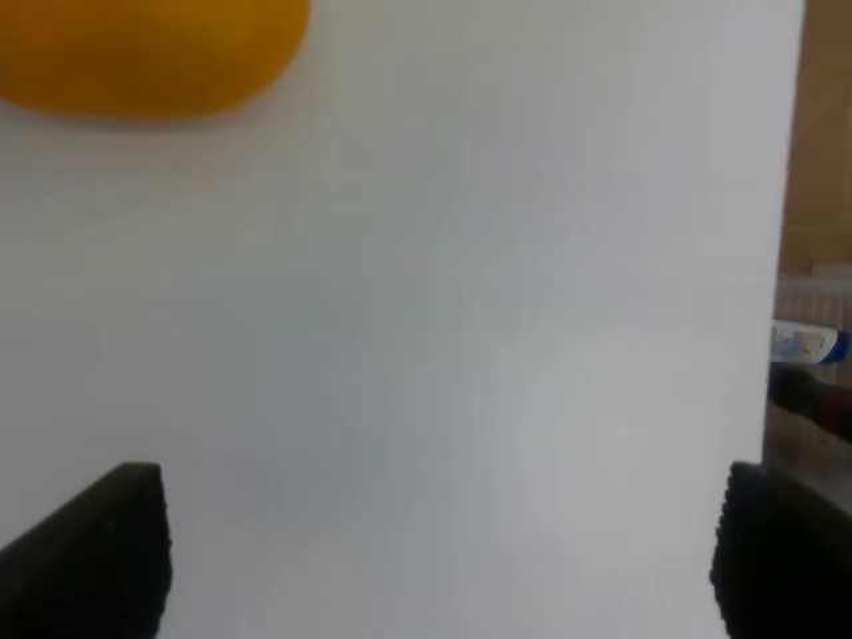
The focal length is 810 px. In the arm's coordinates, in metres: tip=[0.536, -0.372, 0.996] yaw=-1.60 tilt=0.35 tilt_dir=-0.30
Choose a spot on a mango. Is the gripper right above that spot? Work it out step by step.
Mango: at (140, 51)
Going straight down, the gripper lands at: (362, 356)
Gap right in the picture: about -0.080 m
Gap up in the picture: about 0.112 m
Picture right, in the arm's axes = (cos(yaw), sin(yaw)) = (cos(-1.60), sin(-1.60)) = (-0.029, -1.000)
Picture up, in the arm's axes = (-sin(yaw), cos(yaw)) = (1.000, -0.029)
Move = gap right * picture right + gap up * picture up = -0.080 * (-0.029, -1.000) + 0.112 * (1.000, -0.029) = (0.114, 0.077) m
Target = tip + move = (0.536, -0.372) + (0.114, 0.077) = (0.650, -0.295) m
Length of the move = sqrt(0.114^2 + 0.077^2) = 0.138 m
Lined up (within 0.02 m)? 0.138 >= 0.02, so no
